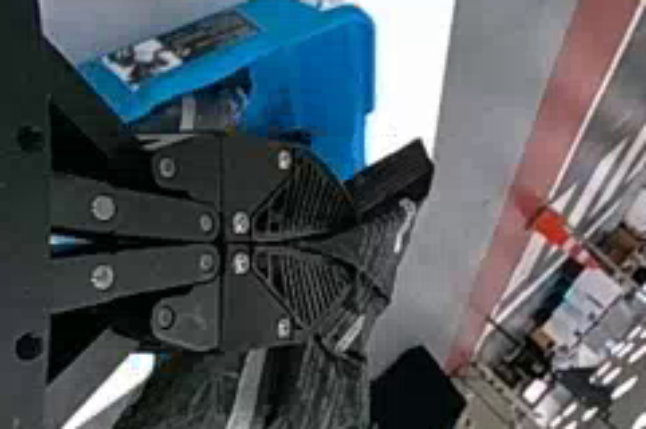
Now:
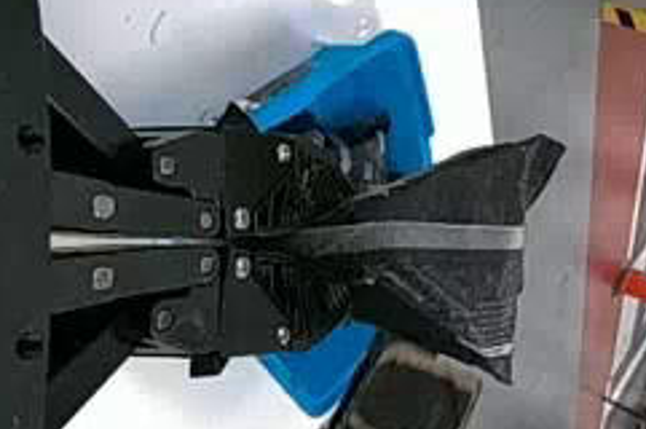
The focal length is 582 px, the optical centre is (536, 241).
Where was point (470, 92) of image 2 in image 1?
[428, 54]
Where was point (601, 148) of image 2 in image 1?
[556, 84]
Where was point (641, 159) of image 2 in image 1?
[591, 104]
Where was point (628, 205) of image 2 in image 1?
[565, 146]
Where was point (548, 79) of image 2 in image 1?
[521, 4]
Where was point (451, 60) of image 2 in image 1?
[416, 21]
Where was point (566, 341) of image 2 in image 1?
[467, 261]
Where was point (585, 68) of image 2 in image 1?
[562, 3]
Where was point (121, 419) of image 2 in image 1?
out of view
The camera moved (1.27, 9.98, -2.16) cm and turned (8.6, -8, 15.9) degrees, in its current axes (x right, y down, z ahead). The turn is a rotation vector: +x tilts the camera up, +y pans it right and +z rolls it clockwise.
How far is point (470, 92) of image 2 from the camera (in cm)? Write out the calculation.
Same point in image 1: (428, 54)
Lens distortion: small
With the camera's turn undone = (428, 54) rotated by (-8.6, 8, -15.9) degrees = (479, 172)
Disparity in y = 172 − 92 = 80 px
Pixels from centre = 172 − 241 = -69 px
Depth = (focal length × move down − pixels from centre × move ahead) / disparity = (582 × 9.98 − (-69) × (-2.16)) / 80 = (5808.36 − 149.04) / 80 = 5659.32 / 80 = 70.7 cm
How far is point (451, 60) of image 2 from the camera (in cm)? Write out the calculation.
Same point in image 1: (416, 21)
Lens distortion: small
With the camera's turn undone = (416, 21) rotated by (-8.6, 8, -15.9) degrees = (461, 146)
Disparity in y = 146 − 60 = 86 px
Pixels from centre = 146 − 241 = -95 px
Depth = (focal length × move down − pixels from centre × move ahead) / disparity = (582 × 9.98 − (-95) × (-2.16)) / 86 = (5808.36 − 205.2) / 86 = 5603.16 / 86 = 65.2 cm
